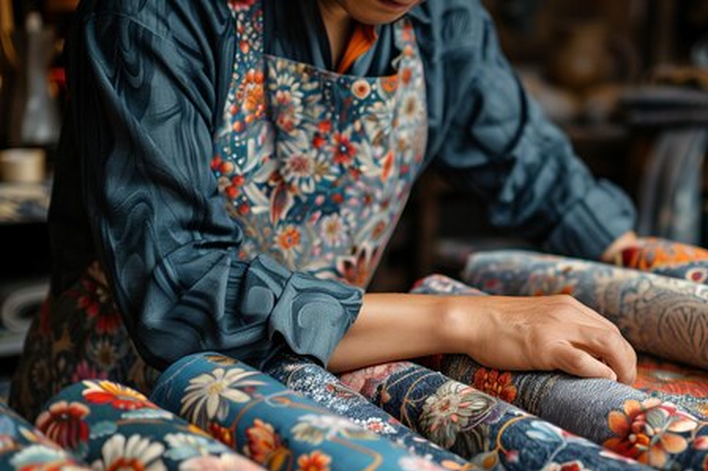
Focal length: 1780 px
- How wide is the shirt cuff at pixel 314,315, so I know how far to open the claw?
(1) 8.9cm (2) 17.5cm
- 1
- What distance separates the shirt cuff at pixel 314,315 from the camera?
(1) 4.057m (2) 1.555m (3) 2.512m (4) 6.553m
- 2
